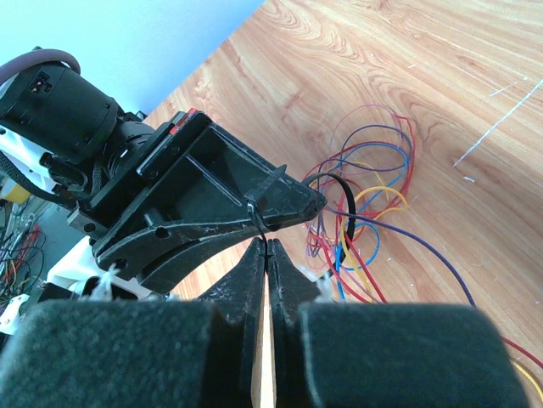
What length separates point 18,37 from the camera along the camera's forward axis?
621mm

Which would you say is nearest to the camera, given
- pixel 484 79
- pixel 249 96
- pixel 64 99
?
pixel 64 99

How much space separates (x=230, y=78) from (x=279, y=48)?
10.7cm

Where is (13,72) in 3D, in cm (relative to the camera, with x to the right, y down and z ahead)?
(-14.4, -7.3, 18.4)

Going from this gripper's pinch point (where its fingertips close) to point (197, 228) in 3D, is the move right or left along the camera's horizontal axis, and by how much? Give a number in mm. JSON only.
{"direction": "left", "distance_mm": 29}

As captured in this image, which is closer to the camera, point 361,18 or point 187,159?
point 187,159

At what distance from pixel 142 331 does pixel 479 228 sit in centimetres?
29.6

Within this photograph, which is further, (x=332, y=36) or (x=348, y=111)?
(x=332, y=36)

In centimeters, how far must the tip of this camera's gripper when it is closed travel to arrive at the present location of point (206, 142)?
7.0

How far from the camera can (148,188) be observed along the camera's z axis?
0.184 m

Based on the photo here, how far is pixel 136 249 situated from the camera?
174 millimetres

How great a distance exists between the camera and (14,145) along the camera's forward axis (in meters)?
0.232

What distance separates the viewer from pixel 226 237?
6.70 inches

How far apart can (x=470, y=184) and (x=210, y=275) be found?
11.74 inches

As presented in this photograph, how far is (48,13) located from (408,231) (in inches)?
28.70

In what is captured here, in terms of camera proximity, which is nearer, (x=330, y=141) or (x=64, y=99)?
(x=64, y=99)

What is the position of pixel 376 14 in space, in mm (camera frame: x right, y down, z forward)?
(149, -260, 455)

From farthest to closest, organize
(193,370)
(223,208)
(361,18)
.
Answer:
(361,18)
(223,208)
(193,370)

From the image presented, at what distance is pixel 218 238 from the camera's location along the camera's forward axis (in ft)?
0.567

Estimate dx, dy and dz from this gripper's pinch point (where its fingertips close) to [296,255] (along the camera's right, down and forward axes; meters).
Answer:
(0.036, 0.038, 0.205)

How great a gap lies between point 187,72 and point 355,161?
55.0 centimetres

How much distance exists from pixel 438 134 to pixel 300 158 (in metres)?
0.157

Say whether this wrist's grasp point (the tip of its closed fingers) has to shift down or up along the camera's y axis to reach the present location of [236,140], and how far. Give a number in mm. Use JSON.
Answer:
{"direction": "up", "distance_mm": 52}

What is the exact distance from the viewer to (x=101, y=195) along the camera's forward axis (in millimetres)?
185

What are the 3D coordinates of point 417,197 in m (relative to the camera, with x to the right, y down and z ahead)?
(0.138, -0.004, 0.306)

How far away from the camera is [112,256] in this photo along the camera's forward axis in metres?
0.173

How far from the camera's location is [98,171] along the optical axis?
0.780 feet
